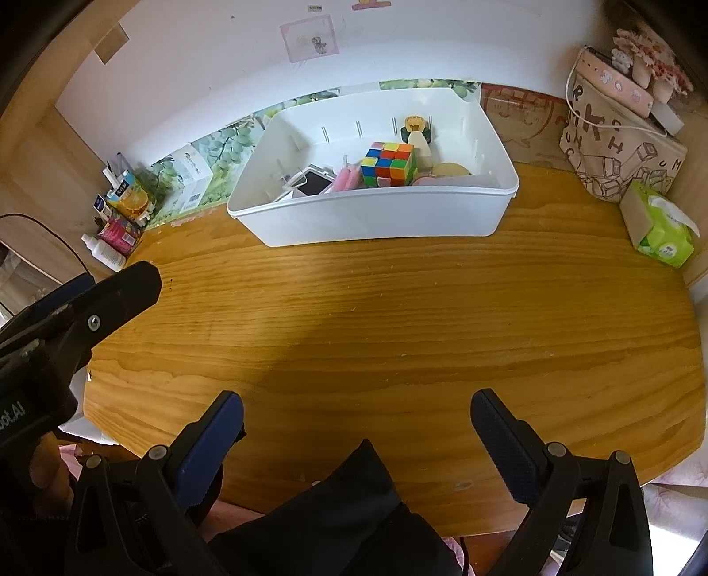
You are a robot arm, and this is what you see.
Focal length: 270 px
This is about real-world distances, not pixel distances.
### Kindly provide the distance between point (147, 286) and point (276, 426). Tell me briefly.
The distance separating point (147, 286) and point (276, 426) is roughly 0.219 meters.

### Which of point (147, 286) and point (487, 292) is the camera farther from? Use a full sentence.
Depth comparison of point (147, 286) and point (487, 292): the farther is point (487, 292).

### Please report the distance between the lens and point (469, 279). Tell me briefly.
Point (469, 279) appears at a camera distance of 0.276 meters.

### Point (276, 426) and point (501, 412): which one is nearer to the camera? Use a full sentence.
Measured from the camera, the closer of point (276, 426) and point (501, 412) is point (501, 412).

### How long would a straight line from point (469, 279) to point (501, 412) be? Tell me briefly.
The distance separating point (469, 279) and point (501, 412) is roughly 0.215 meters.

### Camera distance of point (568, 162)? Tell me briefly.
Measured from the camera, point (568, 162) is 0.305 meters away.

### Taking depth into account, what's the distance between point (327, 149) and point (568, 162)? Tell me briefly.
As the crow flies, point (327, 149) to point (568, 162) is 0.421 meters.

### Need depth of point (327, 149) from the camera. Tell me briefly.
Point (327, 149) lies at roughly 0.405 meters from the camera.

